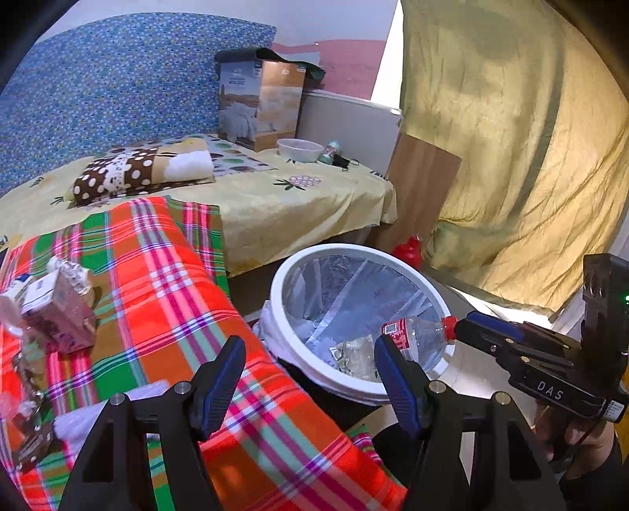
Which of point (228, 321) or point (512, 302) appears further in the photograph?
point (512, 302)

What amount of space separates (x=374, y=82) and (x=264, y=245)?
38.68 inches

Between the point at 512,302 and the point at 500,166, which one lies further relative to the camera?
the point at 512,302

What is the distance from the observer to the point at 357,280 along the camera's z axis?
0.40 m

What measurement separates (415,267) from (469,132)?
66.1cm

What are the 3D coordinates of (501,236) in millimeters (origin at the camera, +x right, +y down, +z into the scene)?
(815, -169, 800)

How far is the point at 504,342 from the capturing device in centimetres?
12.6

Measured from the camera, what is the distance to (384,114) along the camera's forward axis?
877 mm

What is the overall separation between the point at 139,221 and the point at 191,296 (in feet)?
0.64

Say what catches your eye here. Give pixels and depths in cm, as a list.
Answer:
- bin (283, 275): 28.9 cm
- blanket (165, 299): 21.5 cm
- bottle (417, 338): 24.7 cm

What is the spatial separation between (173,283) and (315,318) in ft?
0.85

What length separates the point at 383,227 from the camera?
3.680 ft

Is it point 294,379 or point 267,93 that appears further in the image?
point 267,93

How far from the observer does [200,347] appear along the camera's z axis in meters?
0.19

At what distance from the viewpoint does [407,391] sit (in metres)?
0.07

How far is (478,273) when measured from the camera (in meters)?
0.93

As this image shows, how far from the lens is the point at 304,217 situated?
0.72 metres

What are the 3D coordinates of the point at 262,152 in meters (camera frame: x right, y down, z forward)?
(-0.240, -0.597, 1.051)
